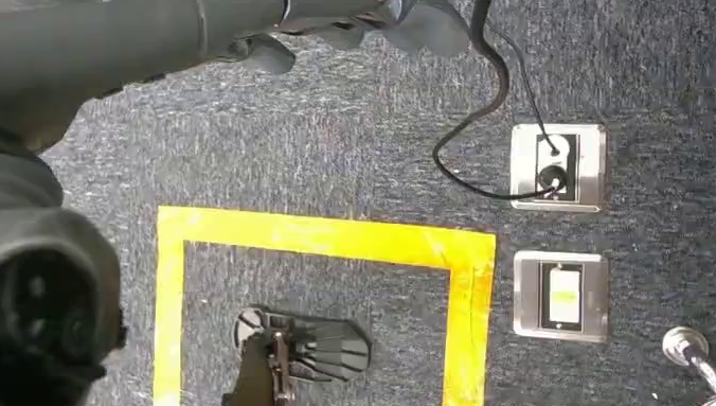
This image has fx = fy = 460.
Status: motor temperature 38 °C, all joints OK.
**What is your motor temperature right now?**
38 °C

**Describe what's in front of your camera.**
I'm looking at a grey carpeted floor with yellow tape marking out an area around a dark gripper-like object, next to two metal floor plates, one with black cables plugged in.

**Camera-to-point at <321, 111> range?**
Around 71.0 cm

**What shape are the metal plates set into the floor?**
Roughly square with rounded corners

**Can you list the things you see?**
I see a grey carpet, yellow tape, two metal floor plates, black cables plugged into one of them, a dark gripper-like object and parts of dark robotic-looking equipment.

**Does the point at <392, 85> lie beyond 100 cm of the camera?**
No

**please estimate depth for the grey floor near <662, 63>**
Around 56.5 cm

